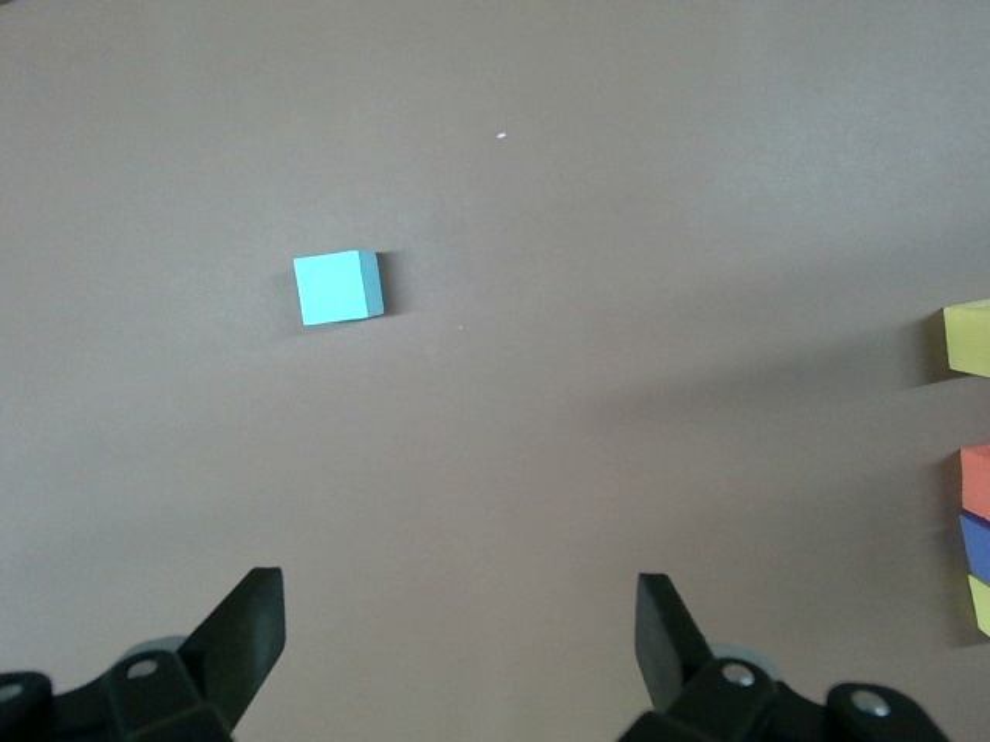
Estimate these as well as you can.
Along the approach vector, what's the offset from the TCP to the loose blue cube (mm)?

approximately 367 millimetres

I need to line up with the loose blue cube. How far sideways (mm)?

left: 131 millimetres

